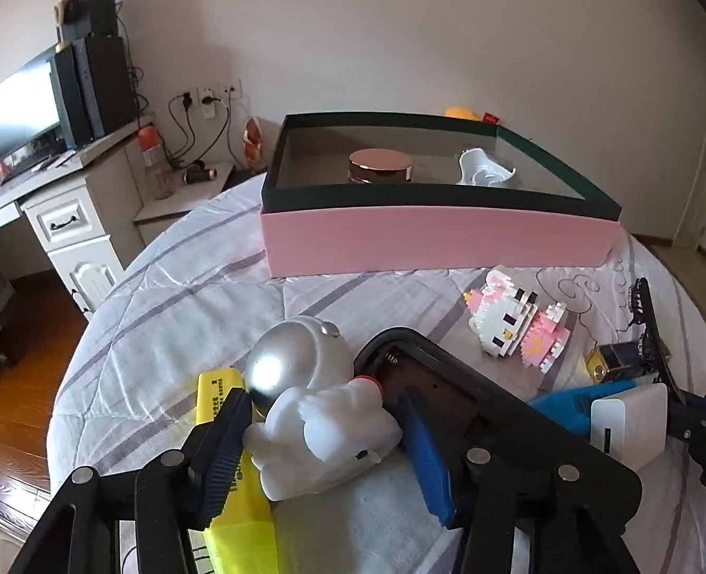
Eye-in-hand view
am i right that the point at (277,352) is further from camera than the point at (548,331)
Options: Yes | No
No
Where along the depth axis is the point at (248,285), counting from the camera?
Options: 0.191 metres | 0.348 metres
0.191 metres
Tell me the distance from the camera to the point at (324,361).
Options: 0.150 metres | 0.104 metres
0.104 metres
